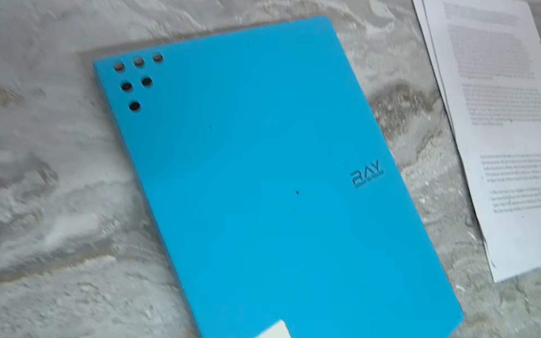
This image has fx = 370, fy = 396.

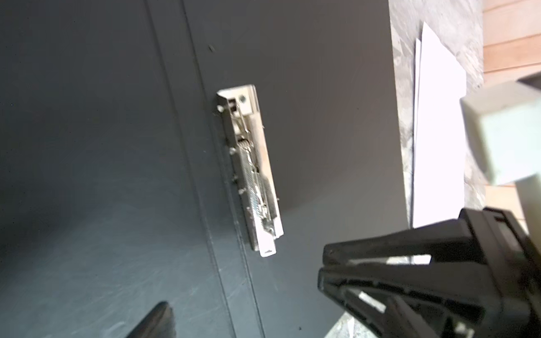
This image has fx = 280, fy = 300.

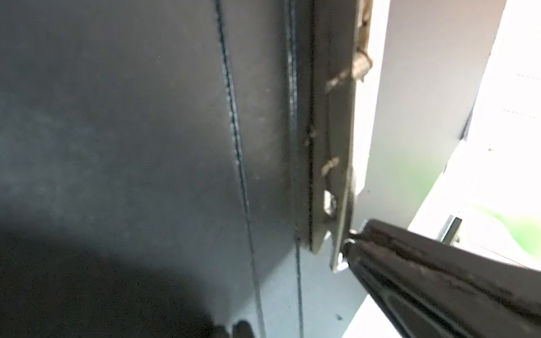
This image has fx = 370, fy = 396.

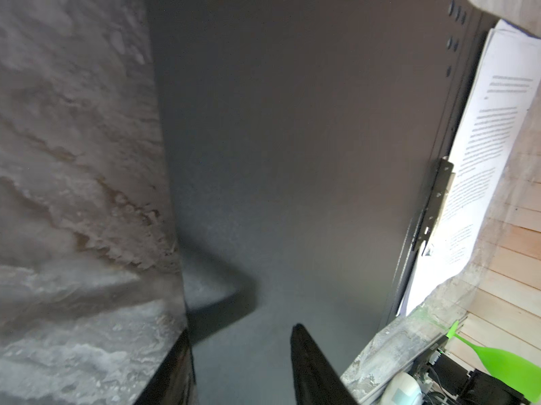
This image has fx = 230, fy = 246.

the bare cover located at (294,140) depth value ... 9.6 cm
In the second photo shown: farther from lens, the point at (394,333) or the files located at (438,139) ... the files located at (438,139)
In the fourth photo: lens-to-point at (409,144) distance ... 17.3 cm
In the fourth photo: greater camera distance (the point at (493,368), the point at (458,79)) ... the point at (493,368)
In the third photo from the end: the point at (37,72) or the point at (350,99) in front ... the point at (37,72)
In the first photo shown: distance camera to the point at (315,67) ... 35.4 cm
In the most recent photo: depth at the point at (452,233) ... 33.9 cm
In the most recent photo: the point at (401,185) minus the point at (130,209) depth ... 10.9 cm
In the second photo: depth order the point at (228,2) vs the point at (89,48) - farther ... the point at (228,2)
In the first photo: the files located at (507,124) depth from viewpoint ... 46.7 cm
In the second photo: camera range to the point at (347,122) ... 25.3 cm
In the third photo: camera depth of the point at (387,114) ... 14.4 cm
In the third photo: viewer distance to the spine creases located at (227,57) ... 6.3 cm
